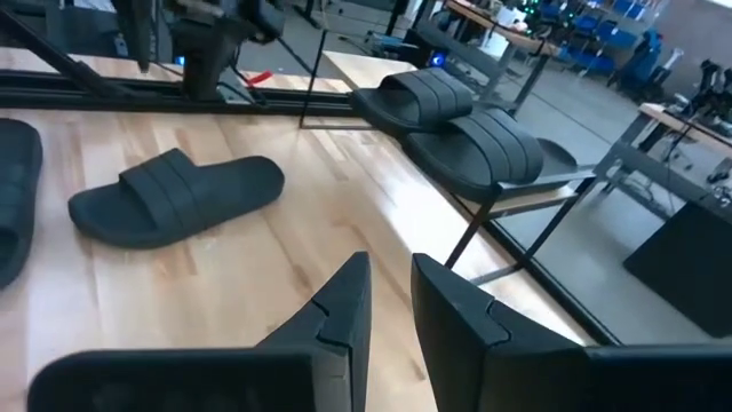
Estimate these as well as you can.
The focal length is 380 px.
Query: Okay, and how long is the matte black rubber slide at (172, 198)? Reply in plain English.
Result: Measured along its longest side, the matte black rubber slide at (172, 198) is about 9.0 in.
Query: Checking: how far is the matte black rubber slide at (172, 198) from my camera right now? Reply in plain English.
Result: The matte black rubber slide at (172, 198) appears at a camera distance of 15.3 in.
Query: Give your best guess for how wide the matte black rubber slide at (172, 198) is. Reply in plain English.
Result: For the matte black rubber slide at (172, 198), the width is 3.8 in.
